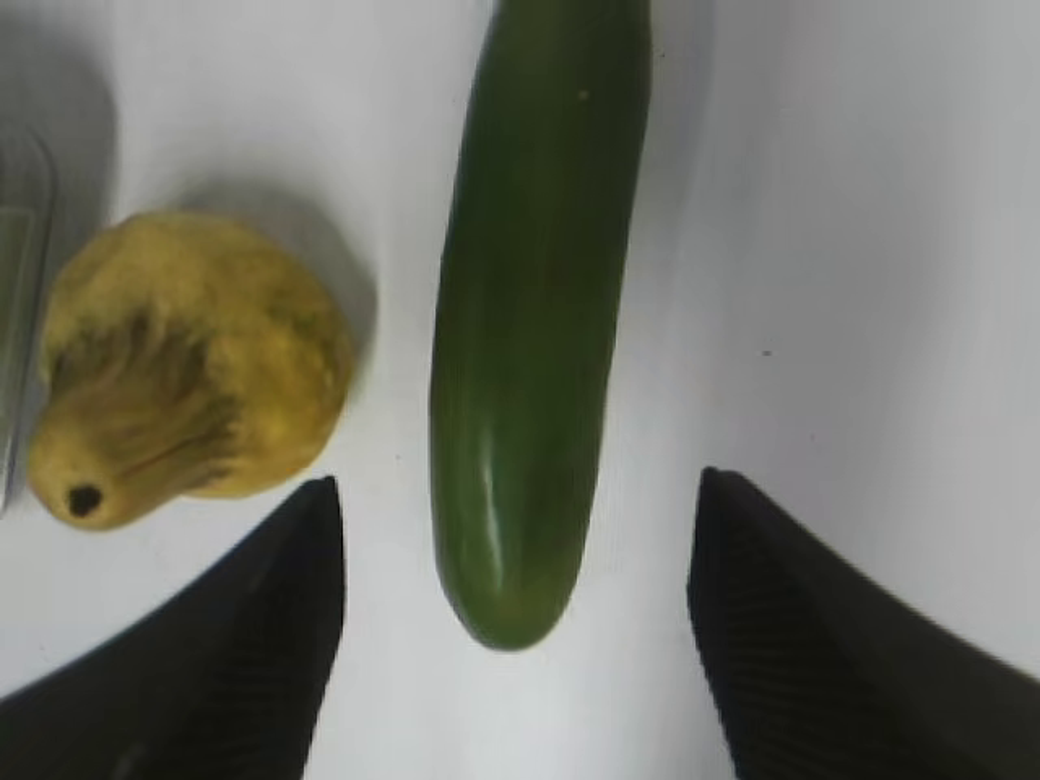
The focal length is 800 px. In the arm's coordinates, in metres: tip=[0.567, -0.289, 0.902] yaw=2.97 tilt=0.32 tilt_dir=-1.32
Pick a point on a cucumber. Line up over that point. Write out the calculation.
Cucumber: at (537, 244)
Where the gripper would land: (547, 430)
Gap right in the image: about -0.002 m
Gap up in the image: about 0.043 m
Image right, in the arm's axes = (cos(yaw), sin(yaw)) = (cos(2.97), sin(2.97)) = (-0.985, 0.171)
Image up, in the arm's axes = (-sin(yaw), cos(yaw)) = (-0.171, -0.985)
Move = gap right * image right + gap up * image up = -0.002 * (-0.985, 0.171) + 0.043 * (-0.171, -0.985) = (-0.005, -0.043) m
New position = tip + move = (0.567, -0.289) + (-0.005, -0.043) = (0.562, -0.332) m
Distance to move = sqrt((-0.005)^2 + (-0.043)^2) = 0.043 m
Lined up to begin with (within 0.02 m)? 0.043 >= 0.02, so no
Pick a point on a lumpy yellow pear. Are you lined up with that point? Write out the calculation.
Lumpy yellow pear: at (197, 361)
Where the gripper would land: (547, 430)
Gap right in the image: about -0.073 m
Gap up in the image: about 0.019 m
Image right, in the arm's axes = (cos(yaw), sin(yaw)) = (cos(2.97), sin(2.97)) = (-0.985, 0.171)
Image up, in the arm's axes = (-sin(yaw), cos(yaw)) = (-0.171, -0.985)
Move = gap right * image right + gap up * image up = -0.073 * (-0.985, 0.171) + 0.019 * (-0.171, -0.985) = (0.069, -0.031) m
New position = tip + move = (0.567, -0.289) + (0.069, -0.031) = (0.636, -0.320) m
Distance to move = sqrt(0.069^2 + (-0.031)^2) = 0.076 m
Lined up (within 0.02 m)? 0.076 >= 0.02, so no
